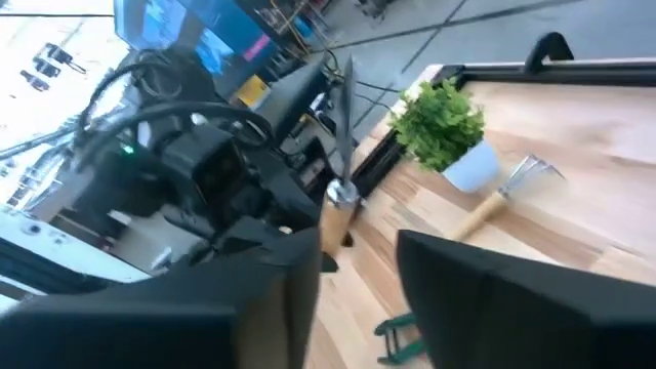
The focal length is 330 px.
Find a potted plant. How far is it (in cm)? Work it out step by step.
Position in the image: (438, 127)
Endpoints: (418, 161), (479, 109)
Span in the image = √((479 - 418)² + (161 - 109)²) = 80 px
Real span ≈ 9.3 cm
Depth = focal length × real span / span in the image = 330 × 9.3 / 80 = 38.4 cm
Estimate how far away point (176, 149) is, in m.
0.241
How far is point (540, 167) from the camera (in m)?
0.410
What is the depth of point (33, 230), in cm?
331.1
